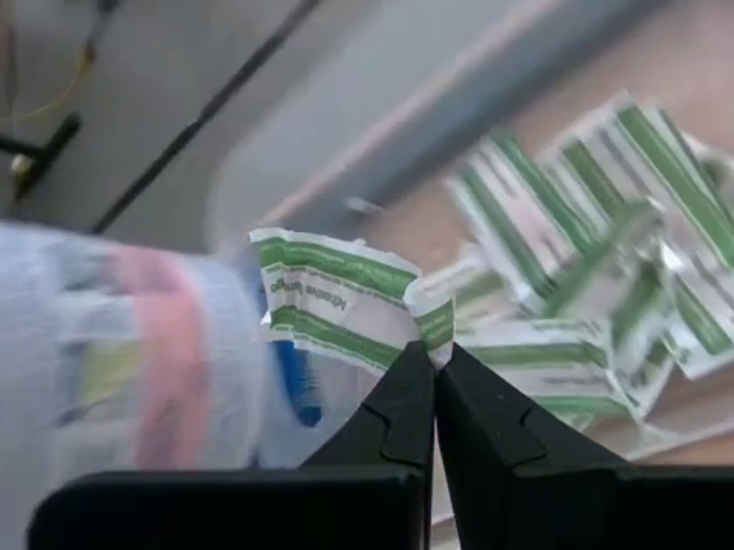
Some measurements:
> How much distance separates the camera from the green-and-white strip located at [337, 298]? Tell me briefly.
Roughly 4.7 inches.
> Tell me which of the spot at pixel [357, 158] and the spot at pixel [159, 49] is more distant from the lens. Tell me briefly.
The spot at pixel [159, 49].
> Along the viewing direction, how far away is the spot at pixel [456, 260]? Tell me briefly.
The spot at pixel [456, 260] sits about 7.9 inches away.
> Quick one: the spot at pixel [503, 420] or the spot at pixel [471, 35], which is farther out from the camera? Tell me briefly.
It's the spot at pixel [471, 35].
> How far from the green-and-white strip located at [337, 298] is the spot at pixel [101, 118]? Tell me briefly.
Somewhere around 108.6 inches.
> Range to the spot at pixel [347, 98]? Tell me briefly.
7.9 inches.
